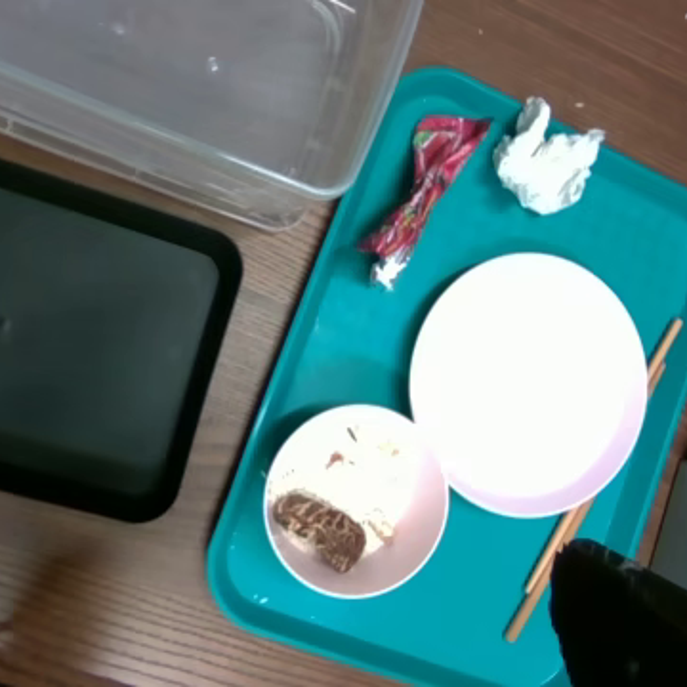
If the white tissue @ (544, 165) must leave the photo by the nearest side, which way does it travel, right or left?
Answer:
right
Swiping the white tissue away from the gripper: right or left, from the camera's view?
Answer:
right
